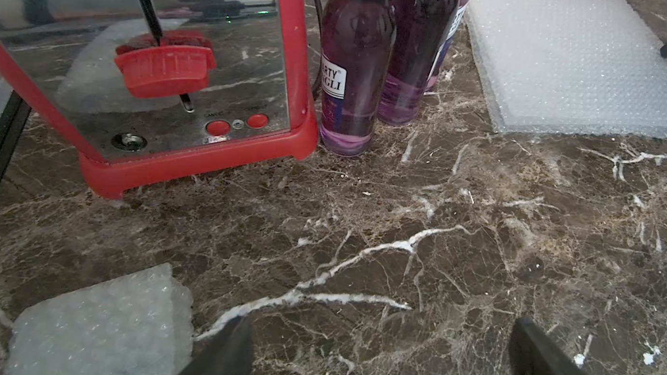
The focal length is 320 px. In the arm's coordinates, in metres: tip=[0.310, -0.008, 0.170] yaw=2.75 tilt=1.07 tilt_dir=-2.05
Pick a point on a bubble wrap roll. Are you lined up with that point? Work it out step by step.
Bubble wrap roll: pixel (95, 351)
Where the gripper would land if it went straight down: (347, 364)
Error right in the image ≈ -0.136 m
Error up in the image ≈ 0.004 m
Image right, in the arm's axes = (cos(yaw), sin(yaw)) = (cos(2.75), sin(2.75)) = (-0.924, 0.382)
Image up, in the arm's axes = (-sin(yaw), cos(yaw)) = (-0.382, -0.924)
Move = error right · image right + error up · image up = -0.136 · (-0.924, 0.382) + 0.004 · (-0.382, -0.924) = (0.124, -0.056) m
Target = tip + move = (0.310, -0.008) + (0.124, -0.056) = (0.434, -0.064) m
Length of the move = √(0.124² + (-0.056)²) = 0.136 m
Lined up (within 0.02 m)? 0.136 ≥ 0.02, so no
